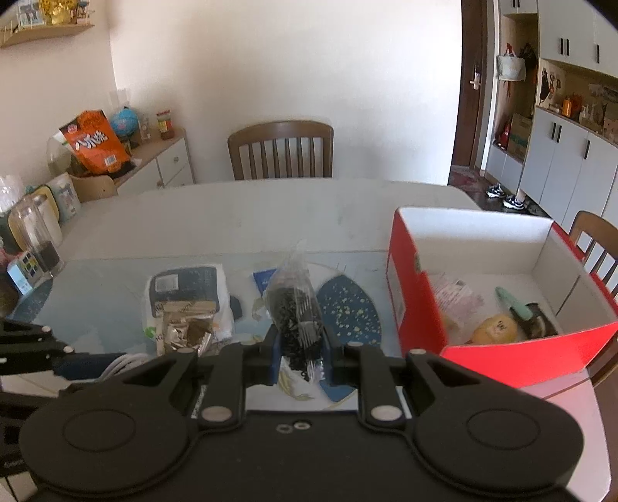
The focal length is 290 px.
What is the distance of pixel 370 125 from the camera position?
3.772 feet

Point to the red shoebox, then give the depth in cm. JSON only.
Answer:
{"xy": [417, 304], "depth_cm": 25.8}

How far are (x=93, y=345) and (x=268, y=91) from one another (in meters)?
1.148

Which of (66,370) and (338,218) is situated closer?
(66,370)

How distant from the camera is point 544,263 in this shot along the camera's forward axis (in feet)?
1.116

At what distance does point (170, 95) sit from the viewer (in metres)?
1.053

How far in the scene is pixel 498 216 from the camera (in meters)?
0.328

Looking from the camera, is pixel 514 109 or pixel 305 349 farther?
pixel 514 109

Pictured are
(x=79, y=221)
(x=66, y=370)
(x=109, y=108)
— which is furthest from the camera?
(x=109, y=108)

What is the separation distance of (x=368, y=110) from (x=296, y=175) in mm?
445

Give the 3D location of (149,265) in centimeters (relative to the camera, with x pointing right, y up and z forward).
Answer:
(-26.7, -0.2, 45.1)

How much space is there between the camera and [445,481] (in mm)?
33

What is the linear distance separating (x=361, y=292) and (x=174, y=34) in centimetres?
131.3

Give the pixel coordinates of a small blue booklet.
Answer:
(265, 279)

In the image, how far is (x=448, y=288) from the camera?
0.317 meters

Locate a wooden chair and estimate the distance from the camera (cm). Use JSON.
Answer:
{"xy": [279, 151], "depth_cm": 119.9}

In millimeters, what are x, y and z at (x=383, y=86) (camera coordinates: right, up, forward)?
(345, 762, 1027)

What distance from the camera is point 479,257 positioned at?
14.58 inches

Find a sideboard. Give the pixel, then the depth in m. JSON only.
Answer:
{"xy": [162, 162], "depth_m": 0.996}

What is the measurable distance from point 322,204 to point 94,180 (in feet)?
2.304

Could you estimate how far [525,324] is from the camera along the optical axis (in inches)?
11.28

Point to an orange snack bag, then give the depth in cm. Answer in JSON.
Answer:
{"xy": [94, 140], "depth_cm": 63.8}
